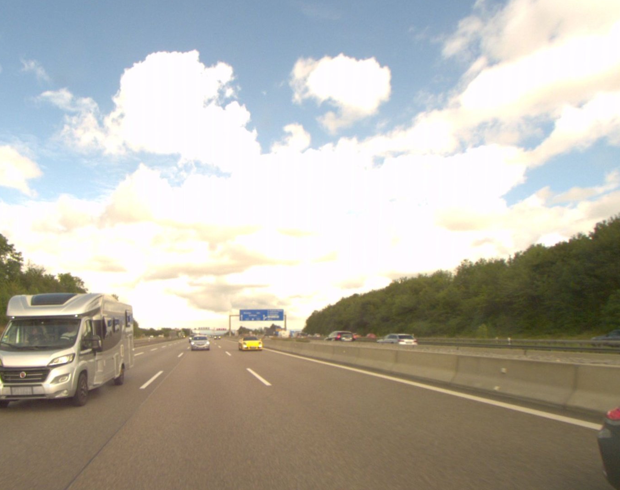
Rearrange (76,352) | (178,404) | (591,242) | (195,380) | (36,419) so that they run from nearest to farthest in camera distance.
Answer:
(36,419), (76,352), (178,404), (195,380), (591,242)

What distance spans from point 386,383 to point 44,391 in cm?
936

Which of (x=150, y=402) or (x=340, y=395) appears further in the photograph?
(x=340, y=395)

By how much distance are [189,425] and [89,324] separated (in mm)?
4216

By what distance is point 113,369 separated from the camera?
10571 mm

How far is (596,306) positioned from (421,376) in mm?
62588

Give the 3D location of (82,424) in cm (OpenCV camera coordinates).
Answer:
(-425, 329, 667)

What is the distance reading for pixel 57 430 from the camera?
613cm

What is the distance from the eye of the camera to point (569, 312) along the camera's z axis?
66376 millimetres

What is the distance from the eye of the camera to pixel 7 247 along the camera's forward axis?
203 feet

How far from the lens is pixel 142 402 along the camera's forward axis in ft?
30.4

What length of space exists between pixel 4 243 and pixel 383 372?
2765 inches

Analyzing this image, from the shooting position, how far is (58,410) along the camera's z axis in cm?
792

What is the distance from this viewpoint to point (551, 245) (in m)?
78.6

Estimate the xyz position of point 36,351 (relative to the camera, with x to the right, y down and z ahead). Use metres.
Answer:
(-5.81, 2.13, 7.63)

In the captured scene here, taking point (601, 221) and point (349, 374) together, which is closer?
point (349, 374)

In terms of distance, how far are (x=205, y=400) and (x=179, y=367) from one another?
10830mm

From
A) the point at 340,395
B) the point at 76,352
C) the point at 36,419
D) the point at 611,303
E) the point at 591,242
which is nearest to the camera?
the point at 36,419

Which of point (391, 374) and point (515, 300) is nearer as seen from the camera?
point (391, 374)

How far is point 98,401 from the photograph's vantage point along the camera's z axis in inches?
368

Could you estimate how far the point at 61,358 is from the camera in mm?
7700

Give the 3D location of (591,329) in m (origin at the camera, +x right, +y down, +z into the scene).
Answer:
(34.27, 11.73, 62.72)

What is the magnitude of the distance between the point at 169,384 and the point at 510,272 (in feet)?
254
